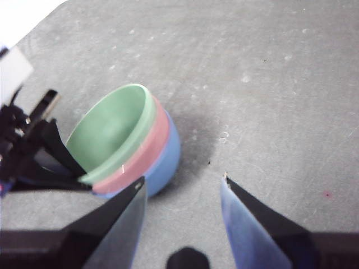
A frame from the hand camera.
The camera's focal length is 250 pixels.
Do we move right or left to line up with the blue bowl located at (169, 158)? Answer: left
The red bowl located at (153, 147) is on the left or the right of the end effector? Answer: left
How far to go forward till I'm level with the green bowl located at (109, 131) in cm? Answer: 24.2
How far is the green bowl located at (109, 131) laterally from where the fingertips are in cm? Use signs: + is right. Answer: -11.2
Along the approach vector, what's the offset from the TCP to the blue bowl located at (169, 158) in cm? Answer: 16.3
